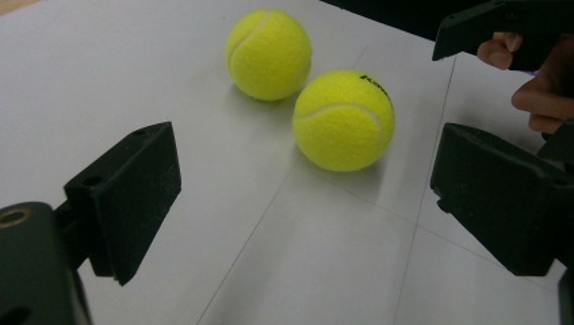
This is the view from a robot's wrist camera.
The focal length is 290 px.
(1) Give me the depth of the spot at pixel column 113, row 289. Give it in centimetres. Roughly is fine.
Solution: 15cm from the camera.
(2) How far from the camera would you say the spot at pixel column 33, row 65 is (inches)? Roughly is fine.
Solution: The camera is 9in from the spot at pixel column 33, row 65.
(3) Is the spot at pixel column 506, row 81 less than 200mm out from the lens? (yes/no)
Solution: no
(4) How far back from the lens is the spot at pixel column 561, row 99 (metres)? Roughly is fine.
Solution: The spot at pixel column 561, row 99 sits about 0.20m away.
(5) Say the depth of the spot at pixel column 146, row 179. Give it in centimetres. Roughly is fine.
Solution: Looks like 8cm.
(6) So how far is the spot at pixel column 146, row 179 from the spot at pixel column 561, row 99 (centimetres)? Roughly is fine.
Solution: roughly 26cm
